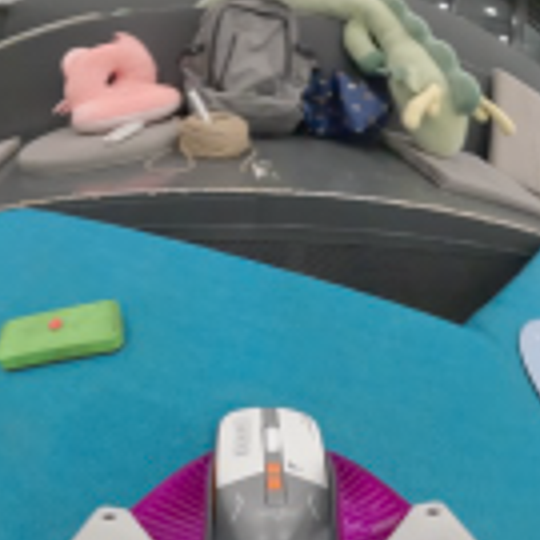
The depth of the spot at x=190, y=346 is 10.3 in.
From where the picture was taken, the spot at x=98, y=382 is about 8.7 in away.
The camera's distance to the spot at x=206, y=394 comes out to 8.9 in.
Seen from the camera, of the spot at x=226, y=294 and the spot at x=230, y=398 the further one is the spot at x=226, y=294.
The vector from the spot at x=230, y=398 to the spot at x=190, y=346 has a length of 2.3 in.
